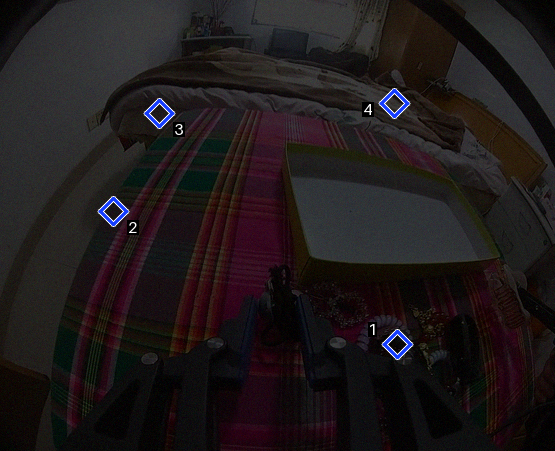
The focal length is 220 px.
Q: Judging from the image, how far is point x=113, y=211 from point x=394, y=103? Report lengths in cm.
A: Roughly 161.0 centimeters
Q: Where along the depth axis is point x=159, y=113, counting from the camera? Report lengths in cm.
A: Roughly 55.6 centimeters
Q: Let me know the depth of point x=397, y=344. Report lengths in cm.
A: Roughly 11.8 centimeters
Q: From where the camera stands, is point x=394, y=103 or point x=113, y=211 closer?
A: Point x=113, y=211
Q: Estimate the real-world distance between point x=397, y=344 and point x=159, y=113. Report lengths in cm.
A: Roughly 77.1 centimeters
